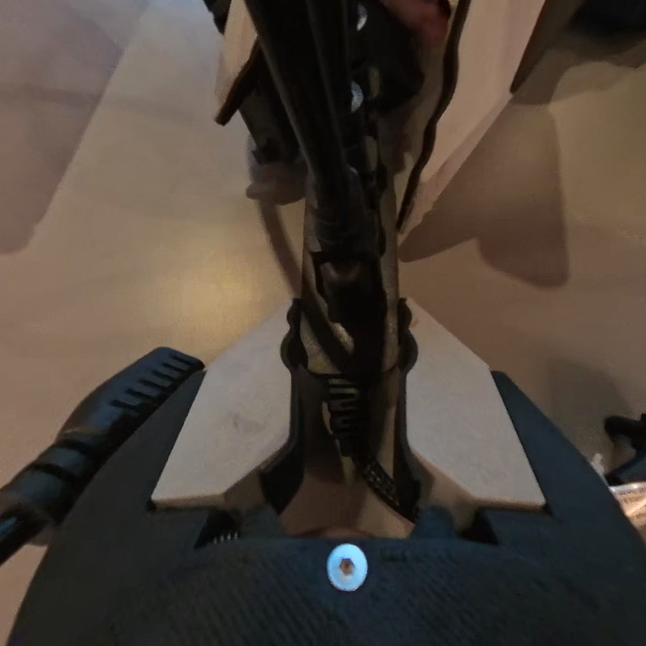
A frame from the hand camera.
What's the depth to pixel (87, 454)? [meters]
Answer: 0.093 meters.
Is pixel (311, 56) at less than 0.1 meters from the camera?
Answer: yes
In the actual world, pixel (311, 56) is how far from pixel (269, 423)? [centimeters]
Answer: That's roughly 7.0 centimeters.
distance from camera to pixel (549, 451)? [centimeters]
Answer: That's 6.7 centimeters.
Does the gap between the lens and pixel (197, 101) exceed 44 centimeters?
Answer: no
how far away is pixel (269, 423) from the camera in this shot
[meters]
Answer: Its depth is about 0.078 meters.
